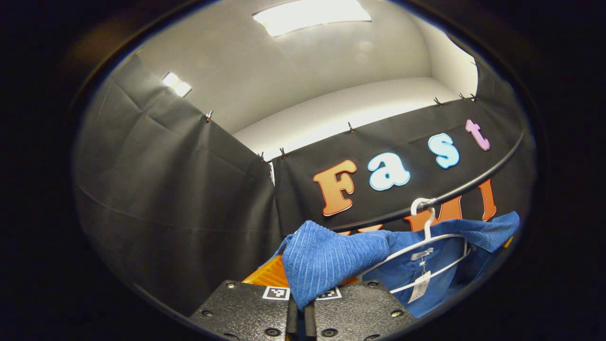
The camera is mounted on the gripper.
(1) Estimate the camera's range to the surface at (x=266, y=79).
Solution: approximately 153.9 centimeters
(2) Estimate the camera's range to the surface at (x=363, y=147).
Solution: approximately 84.4 centimeters
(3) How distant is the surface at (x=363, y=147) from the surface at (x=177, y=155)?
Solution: approximately 95.0 centimeters
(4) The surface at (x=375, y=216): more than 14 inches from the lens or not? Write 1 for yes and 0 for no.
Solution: 1
